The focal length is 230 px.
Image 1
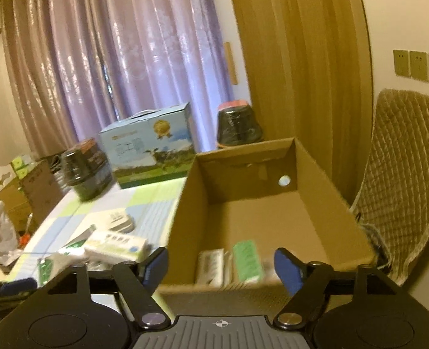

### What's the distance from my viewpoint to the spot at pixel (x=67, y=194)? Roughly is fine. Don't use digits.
seven hundred eighty-six millimetres

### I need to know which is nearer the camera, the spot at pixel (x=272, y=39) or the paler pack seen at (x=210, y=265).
the paler pack seen at (x=210, y=265)

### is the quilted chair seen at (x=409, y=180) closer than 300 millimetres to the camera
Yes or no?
no

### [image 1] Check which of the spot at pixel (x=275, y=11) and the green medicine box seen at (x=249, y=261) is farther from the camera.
the spot at pixel (x=275, y=11)

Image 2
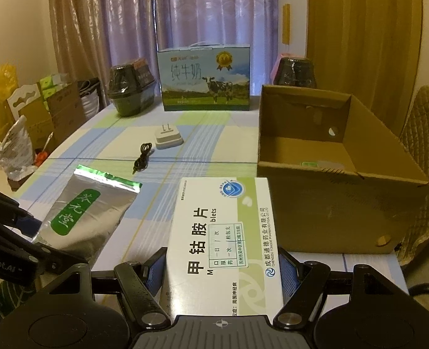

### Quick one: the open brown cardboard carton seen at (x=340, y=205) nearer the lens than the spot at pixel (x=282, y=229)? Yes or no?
yes

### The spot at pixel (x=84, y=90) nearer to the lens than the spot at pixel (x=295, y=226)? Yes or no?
no

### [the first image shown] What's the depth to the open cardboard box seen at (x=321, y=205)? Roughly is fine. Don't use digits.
three hundred thirty-four millimetres

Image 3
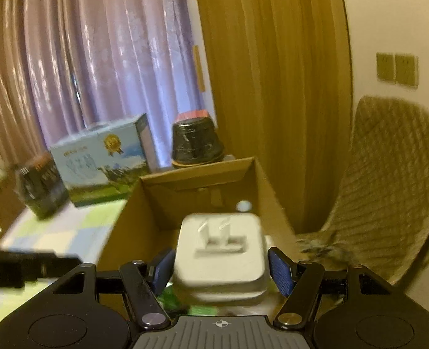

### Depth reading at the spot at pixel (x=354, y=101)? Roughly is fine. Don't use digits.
six hundred ninety-seven millimetres

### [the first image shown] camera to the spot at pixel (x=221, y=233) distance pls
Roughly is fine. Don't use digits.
four hundred thirty-eight millimetres

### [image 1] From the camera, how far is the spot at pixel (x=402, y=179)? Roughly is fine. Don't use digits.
five hundred forty-seven millimetres

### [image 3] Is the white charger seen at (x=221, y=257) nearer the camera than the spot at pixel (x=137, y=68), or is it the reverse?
the white charger seen at (x=221, y=257)

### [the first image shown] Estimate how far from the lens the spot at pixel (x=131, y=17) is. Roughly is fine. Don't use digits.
one thousand two hundred sixty-five millimetres

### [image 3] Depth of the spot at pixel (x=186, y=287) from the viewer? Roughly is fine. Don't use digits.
one hundred eight millimetres

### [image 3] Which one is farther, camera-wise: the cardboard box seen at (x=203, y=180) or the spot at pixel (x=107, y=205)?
the spot at pixel (x=107, y=205)

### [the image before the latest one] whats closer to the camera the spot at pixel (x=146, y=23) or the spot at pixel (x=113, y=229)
the spot at pixel (x=113, y=229)

